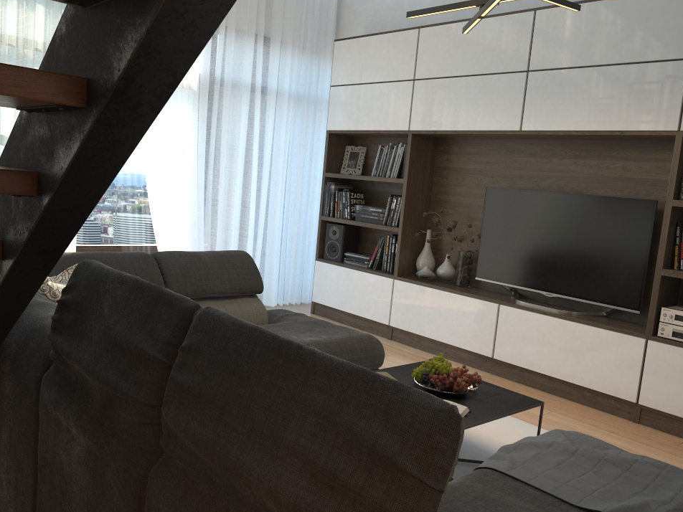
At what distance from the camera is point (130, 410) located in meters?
1.31

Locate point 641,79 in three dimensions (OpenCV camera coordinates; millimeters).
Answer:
(1726, -1015, 3700)

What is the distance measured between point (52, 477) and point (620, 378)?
3252 mm

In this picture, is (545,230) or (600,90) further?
(545,230)

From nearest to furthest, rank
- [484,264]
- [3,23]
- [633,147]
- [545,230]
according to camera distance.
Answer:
[3,23], [633,147], [545,230], [484,264]

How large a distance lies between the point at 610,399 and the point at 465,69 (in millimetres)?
2441

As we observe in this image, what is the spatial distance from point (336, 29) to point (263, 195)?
180 cm

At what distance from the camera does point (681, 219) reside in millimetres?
3726

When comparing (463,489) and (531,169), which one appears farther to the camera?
(531,169)

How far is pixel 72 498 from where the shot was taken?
151 centimetres

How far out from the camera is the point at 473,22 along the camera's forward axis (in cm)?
278

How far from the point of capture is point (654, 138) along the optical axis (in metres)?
3.85

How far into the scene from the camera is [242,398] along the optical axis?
41.2 inches

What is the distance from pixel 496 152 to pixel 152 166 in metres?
2.66

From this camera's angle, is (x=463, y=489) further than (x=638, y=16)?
No

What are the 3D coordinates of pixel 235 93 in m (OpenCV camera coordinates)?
(-0.91, -1.39, 5.44)

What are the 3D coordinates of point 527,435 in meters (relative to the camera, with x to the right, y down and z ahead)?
(0.98, 0.95, 3.37)

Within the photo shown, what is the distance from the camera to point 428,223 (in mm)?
5303

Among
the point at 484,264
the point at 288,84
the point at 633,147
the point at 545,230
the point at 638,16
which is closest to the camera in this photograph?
the point at 638,16

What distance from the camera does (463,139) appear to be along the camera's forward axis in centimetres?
503

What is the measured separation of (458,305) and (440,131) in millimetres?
1309

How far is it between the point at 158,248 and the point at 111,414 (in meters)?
3.67

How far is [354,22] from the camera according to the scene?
596cm
